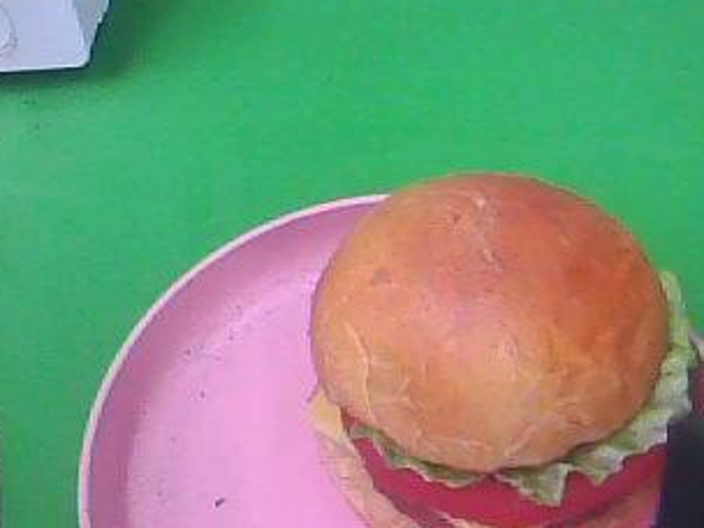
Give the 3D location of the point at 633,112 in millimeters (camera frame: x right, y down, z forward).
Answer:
(123, -66, 504)

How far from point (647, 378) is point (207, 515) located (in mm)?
155

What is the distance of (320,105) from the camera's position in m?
0.519

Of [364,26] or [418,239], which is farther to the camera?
[364,26]

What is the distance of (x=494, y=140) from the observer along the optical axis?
0.500 metres

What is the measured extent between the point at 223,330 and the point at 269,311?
0.020m

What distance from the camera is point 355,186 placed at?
1.599 feet

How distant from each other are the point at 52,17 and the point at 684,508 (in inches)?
17.00

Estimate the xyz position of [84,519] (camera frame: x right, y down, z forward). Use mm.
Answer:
(-87, 83, 382)

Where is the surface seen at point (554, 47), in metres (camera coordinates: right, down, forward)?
(0.094, -0.100, 0.533)

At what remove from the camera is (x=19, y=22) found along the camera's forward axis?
0.494 meters

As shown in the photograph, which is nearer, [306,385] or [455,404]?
[455,404]

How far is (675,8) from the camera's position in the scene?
54.4 centimetres

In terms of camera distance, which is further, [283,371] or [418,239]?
[283,371]

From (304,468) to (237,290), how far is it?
0.077 metres

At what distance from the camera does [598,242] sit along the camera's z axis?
346 mm

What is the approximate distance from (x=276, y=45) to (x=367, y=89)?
54 mm

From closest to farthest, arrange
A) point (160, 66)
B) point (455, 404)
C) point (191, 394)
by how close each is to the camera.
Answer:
1. point (455, 404)
2. point (191, 394)
3. point (160, 66)

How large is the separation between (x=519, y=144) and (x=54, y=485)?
0.234 meters

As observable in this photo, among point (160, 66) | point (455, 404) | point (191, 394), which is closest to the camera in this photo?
point (455, 404)

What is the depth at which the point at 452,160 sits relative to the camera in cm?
49.4

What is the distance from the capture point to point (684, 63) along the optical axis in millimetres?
521

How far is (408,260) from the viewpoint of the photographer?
342 mm
